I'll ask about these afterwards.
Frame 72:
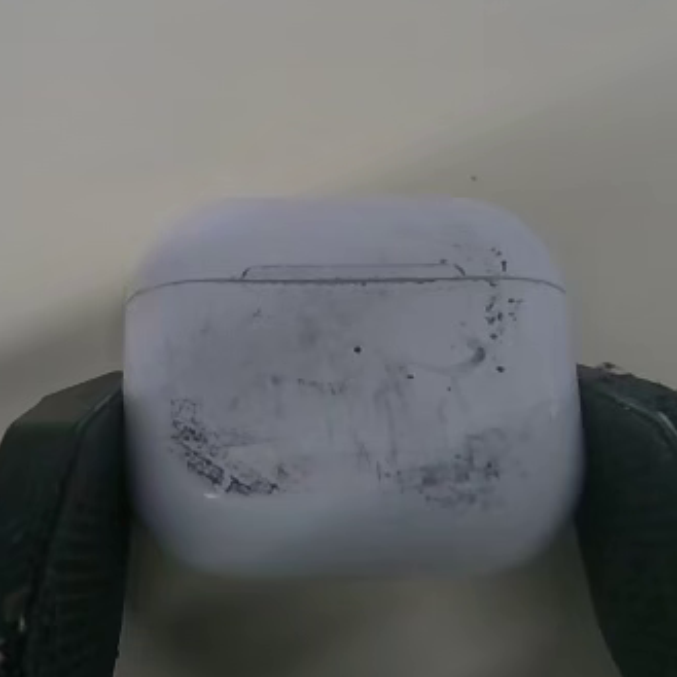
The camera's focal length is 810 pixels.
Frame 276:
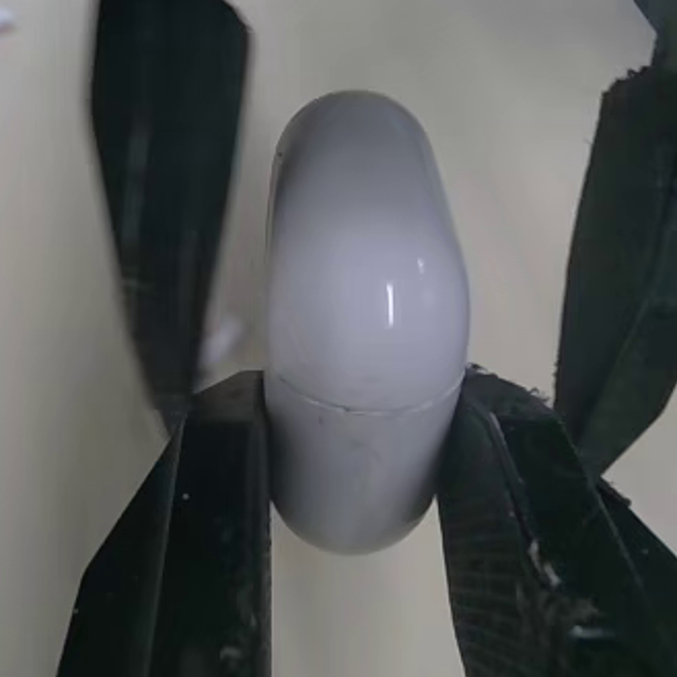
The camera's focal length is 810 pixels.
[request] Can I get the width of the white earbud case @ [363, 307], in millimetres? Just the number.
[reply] 20
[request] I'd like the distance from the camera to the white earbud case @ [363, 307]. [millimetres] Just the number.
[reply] 75
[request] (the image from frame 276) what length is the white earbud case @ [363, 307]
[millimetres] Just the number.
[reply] 52
